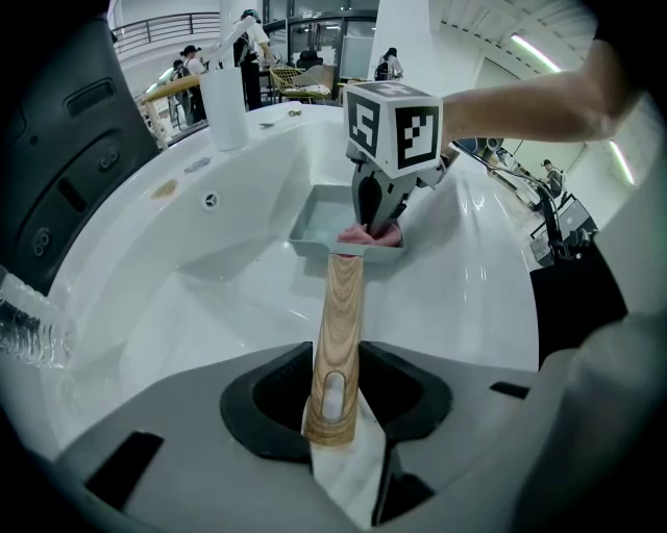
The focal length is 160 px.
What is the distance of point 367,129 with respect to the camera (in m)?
0.114

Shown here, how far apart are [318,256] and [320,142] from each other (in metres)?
0.275

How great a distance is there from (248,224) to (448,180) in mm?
342

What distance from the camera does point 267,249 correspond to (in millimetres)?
272

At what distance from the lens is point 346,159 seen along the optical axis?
0.311m

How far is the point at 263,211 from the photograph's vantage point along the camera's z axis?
0.852ft

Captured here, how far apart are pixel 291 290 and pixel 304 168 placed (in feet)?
0.887

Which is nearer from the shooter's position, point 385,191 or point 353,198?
point 385,191

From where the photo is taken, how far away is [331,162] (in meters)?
0.328

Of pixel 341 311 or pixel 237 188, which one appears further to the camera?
pixel 237 188

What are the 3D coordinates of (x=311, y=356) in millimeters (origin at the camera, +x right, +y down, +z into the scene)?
(-14, 56, 88)

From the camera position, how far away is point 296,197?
325mm

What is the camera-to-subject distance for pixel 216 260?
20.0 centimetres

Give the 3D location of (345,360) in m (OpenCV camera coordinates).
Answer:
(0.007, 0.062, 0.092)

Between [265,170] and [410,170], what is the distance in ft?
0.740

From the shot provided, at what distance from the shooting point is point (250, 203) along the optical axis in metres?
0.229

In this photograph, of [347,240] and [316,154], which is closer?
[347,240]

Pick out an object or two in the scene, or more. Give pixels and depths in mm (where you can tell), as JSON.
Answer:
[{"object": "square grey-green pan", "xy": [323, 219], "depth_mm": 309}, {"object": "clear plastic bottle", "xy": [25, 323]}, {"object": "pink mesh scrubber", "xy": [368, 238]}, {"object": "white cylinder", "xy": [225, 105]}]
